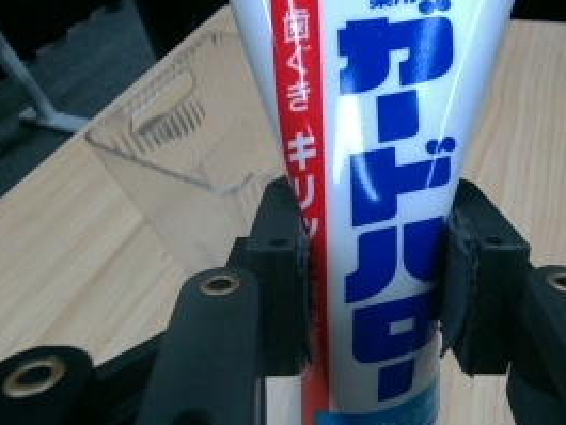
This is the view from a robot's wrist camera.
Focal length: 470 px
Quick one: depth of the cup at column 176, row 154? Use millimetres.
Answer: It's about 292 mm away.
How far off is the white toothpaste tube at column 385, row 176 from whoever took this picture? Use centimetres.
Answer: Approximately 8.3 cm.
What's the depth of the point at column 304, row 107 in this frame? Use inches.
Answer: Its depth is about 3.2 in.
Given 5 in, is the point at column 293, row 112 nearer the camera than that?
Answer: Yes.
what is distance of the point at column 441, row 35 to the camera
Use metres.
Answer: Its depth is about 0.075 m.
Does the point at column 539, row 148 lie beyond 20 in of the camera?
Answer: No.
